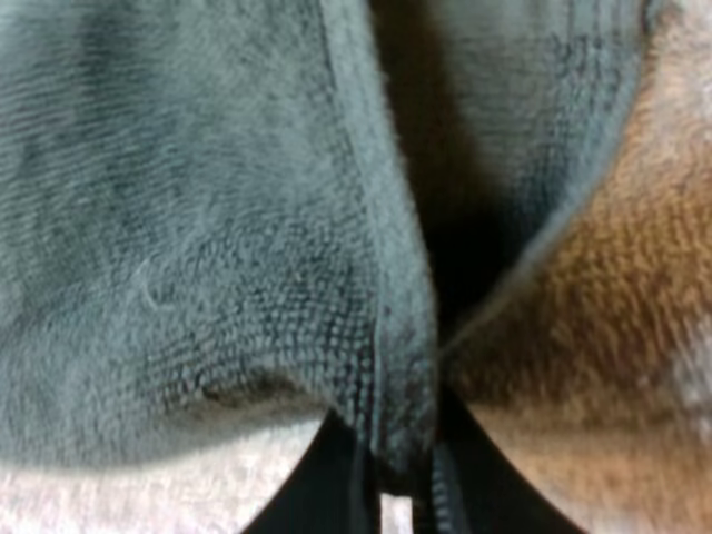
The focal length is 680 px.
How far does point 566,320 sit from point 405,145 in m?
0.04

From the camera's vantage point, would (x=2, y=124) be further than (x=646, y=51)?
Yes

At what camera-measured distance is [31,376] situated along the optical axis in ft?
0.53

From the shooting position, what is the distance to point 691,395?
11.9cm

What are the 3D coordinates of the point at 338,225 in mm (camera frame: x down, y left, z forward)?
(-10, 5, 126)

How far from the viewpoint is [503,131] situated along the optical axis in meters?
0.13

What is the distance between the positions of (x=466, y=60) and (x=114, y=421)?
0.11 meters

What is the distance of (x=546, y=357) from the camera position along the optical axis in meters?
0.12

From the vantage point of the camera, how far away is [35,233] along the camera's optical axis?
163 mm

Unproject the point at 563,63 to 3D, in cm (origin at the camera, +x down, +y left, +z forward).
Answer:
(-3.9, -3.6, 12.4)

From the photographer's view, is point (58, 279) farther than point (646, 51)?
Yes

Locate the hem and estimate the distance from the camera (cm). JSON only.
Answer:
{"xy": [405, 378], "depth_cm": 11.0}

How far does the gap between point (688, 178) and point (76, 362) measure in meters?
0.13

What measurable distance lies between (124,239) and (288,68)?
0.184 feet

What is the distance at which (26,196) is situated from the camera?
163 mm

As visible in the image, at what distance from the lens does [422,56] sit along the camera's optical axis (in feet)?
0.43

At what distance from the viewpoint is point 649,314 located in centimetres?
12.0
